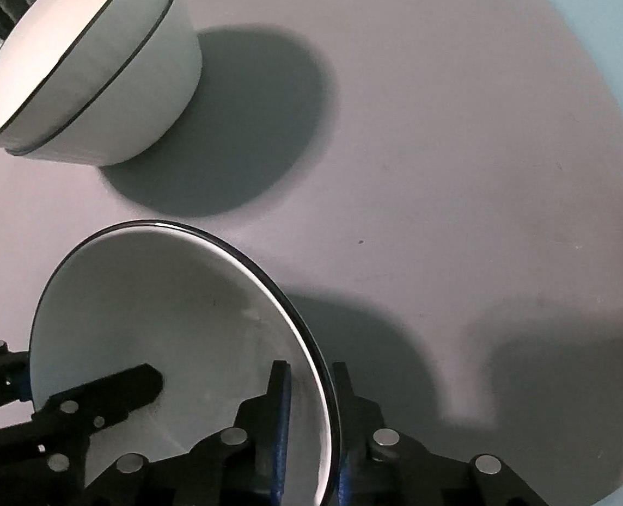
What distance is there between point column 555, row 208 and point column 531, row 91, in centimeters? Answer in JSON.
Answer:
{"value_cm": 6.2}
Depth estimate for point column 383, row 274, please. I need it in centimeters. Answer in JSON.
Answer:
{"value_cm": 12.8}
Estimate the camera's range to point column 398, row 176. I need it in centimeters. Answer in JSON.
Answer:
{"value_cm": 13.2}
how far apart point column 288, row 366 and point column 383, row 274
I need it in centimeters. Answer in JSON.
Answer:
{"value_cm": 5.2}
